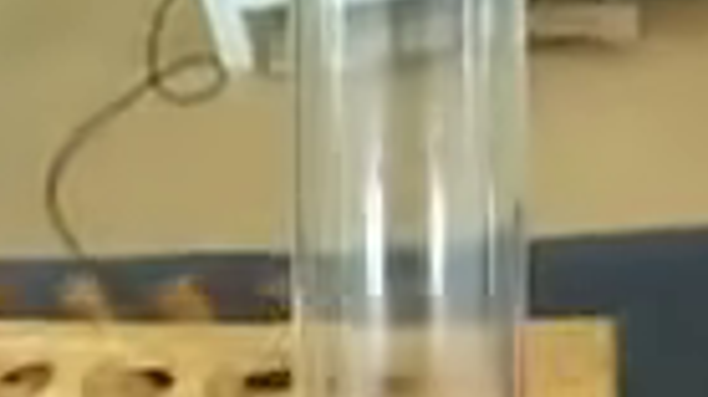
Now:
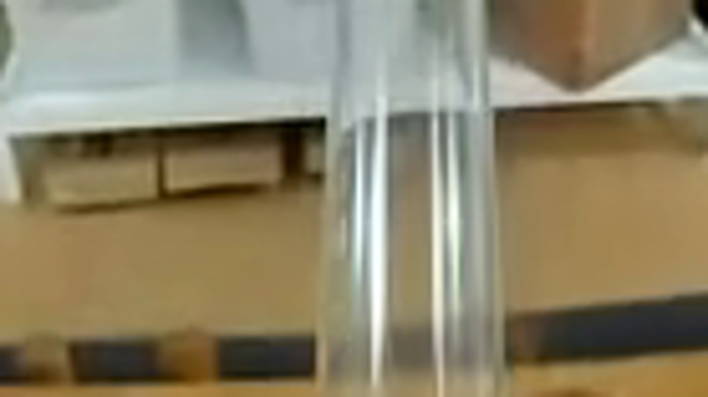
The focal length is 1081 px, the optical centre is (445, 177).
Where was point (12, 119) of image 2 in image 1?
out of view
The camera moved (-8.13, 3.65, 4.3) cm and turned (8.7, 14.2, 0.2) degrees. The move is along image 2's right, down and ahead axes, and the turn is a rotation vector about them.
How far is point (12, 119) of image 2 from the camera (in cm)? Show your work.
Same point in image 1: out of view, so can't triangulate
Estimated depth ≈ 148.7 cm
